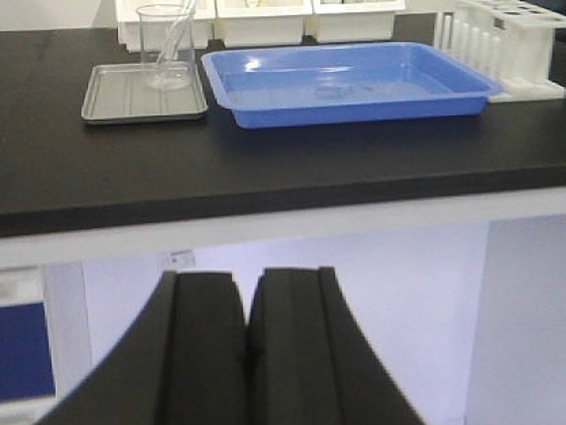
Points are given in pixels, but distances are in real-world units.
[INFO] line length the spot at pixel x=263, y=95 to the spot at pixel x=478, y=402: 75 centimetres
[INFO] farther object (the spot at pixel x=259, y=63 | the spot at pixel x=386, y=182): the spot at pixel x=259, y=63
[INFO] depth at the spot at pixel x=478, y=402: 128 centimetres
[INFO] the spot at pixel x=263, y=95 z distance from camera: 86 centimetres
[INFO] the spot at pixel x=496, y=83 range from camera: 79 centimetres
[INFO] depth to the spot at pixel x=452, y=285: 120 centimetres
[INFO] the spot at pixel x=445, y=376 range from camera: 129 centimetres
